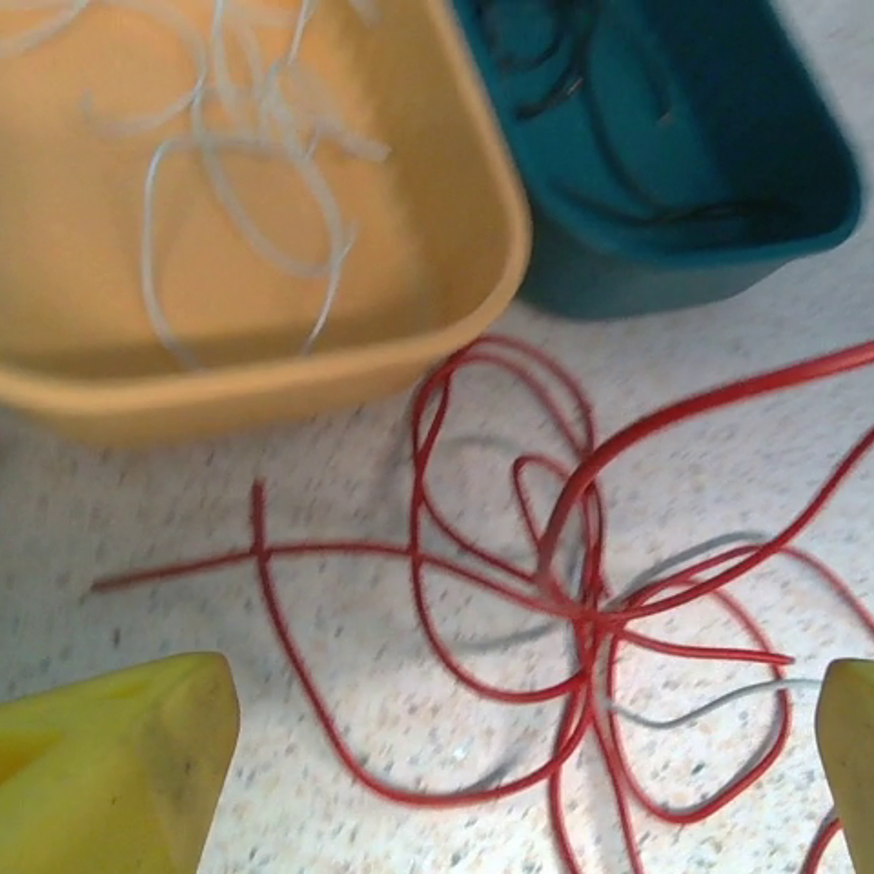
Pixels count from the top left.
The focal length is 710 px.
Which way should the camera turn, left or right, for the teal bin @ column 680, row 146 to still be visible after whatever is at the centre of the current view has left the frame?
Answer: right
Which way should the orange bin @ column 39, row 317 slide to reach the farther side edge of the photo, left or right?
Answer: right
